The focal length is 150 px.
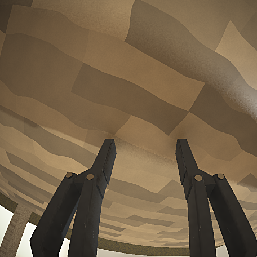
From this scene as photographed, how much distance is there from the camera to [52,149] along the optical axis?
14.4 cm

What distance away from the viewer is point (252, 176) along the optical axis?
14.1 centimetres

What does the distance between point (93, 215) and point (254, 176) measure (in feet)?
0.649

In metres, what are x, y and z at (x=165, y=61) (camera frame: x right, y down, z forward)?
(0.023, -0.044, 0.088)

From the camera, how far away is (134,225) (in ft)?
0.765

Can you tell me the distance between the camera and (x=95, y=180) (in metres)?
0.086

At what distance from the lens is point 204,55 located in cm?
8.2

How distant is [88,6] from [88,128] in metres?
0.093

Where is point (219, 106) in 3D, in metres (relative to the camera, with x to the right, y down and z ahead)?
(0.069, -0.017, 0.099)

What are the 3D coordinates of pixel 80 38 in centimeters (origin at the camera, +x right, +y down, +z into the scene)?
(-3.4, -5.9, 8.5)

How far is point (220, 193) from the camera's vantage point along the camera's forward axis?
0.223 feet

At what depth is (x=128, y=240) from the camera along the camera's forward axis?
0.303 m

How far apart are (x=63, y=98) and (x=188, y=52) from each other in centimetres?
9.8

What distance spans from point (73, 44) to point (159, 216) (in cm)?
24.2

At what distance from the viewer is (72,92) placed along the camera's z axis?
0.351ft

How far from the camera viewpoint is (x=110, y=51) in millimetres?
88
